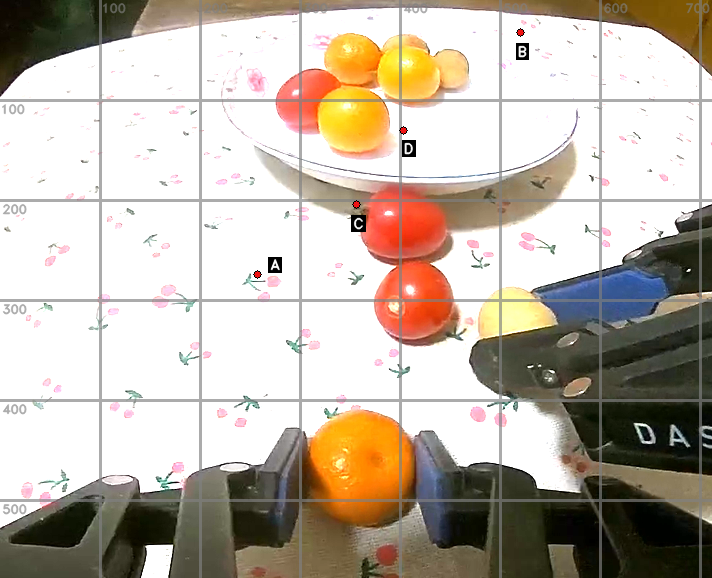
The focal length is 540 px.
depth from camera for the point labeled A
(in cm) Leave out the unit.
22.1

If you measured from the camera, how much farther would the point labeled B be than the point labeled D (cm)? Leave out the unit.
10.6

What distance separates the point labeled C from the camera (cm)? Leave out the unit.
25.0

